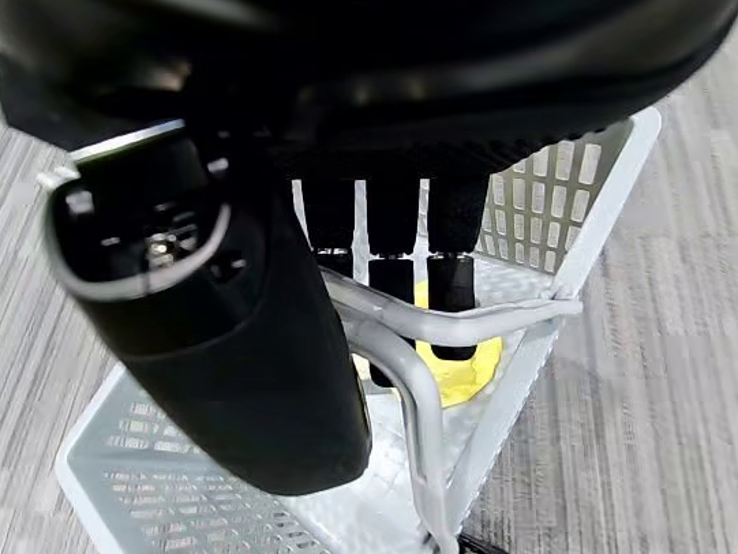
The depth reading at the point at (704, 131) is 76.9 centimeters.
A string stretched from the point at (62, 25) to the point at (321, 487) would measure 8.9 centimeters.
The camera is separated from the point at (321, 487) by 8.9 centimeters.
